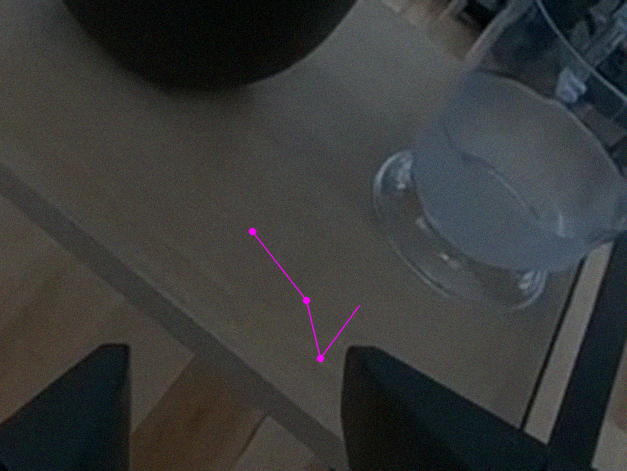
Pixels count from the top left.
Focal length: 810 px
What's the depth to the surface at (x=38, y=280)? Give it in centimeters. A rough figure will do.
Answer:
about 37 cm
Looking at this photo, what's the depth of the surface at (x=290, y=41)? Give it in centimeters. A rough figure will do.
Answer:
about 24 cm
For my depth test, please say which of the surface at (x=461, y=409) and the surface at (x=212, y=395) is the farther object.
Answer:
the surface at (x=212, y=395)
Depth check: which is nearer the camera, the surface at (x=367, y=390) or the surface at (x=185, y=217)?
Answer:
the surface at (x=367, y=390)
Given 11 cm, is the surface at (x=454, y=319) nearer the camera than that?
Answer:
nope
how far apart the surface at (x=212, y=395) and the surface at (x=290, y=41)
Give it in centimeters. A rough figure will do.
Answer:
about 19 cm
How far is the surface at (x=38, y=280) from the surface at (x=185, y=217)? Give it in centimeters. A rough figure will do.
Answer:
about 17 cm
